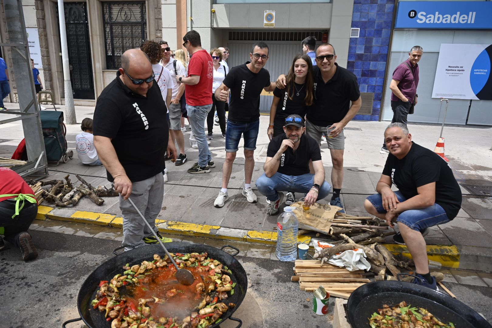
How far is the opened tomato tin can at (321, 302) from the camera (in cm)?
302.7
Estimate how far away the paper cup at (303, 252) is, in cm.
381.6
